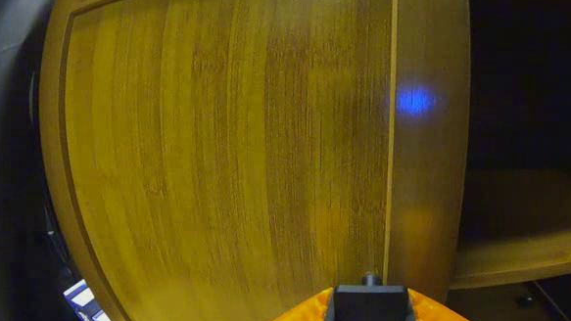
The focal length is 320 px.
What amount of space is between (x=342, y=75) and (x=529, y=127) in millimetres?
390

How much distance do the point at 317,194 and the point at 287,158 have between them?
0.92 inches

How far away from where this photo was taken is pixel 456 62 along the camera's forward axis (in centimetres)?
11.0

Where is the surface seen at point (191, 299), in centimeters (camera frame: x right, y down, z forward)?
(-6.8, 10.2, 18.4)

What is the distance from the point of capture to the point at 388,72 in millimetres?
122

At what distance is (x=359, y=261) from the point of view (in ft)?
0.482

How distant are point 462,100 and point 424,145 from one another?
28 millimetres

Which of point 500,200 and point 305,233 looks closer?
point 305,233

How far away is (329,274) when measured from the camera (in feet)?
0.502

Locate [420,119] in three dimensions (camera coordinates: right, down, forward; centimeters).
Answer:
(5.6, -1.9, 12.0)

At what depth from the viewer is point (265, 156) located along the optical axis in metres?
0.145

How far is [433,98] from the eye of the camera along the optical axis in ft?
0.383

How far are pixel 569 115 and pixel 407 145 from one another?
1.294ft

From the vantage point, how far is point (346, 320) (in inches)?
4.54

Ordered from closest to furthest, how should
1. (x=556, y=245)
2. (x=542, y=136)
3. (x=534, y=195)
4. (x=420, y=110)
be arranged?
(x=420, y=110) → (x=556, y=245) → (x=534, y=195) → (x=542, y=136)

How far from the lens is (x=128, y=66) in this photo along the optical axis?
0.154 metres

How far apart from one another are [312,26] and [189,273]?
168 millimetres

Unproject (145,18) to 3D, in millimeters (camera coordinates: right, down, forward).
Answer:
(-83, -84, 144)

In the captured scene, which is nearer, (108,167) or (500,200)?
(108,167)

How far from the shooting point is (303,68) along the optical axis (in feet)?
0.428

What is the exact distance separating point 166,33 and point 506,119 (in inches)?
16.96

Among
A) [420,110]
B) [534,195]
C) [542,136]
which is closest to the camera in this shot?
[420,110]
